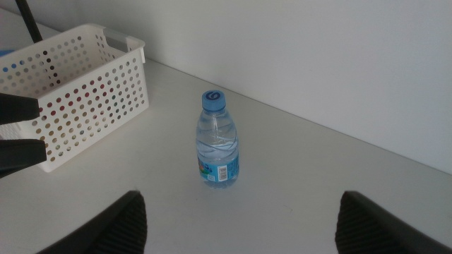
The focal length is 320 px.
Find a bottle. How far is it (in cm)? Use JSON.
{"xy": [217, 138], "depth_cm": 44.3}
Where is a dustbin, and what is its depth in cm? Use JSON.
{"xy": [77, 92], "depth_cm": 52.0}
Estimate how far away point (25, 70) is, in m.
0.610
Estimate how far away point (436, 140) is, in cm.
50.9
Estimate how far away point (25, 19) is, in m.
0.648
